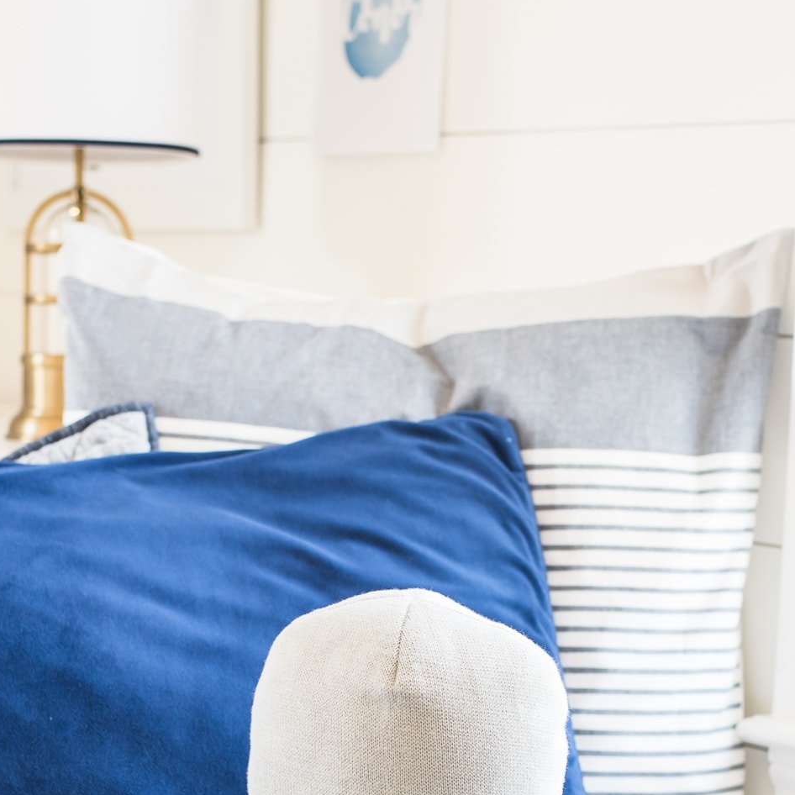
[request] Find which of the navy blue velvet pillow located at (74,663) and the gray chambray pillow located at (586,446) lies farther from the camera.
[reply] the gray chambray pillow
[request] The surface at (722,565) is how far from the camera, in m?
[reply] approximately 2.53 m
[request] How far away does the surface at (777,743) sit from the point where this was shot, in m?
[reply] approximately 2.59 m
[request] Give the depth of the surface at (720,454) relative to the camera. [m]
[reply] approximately 2.51 m
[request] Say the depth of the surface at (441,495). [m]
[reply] approximately 2.34 m
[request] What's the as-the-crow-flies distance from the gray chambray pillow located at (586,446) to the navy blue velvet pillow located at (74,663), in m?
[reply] approximately 0.61 m
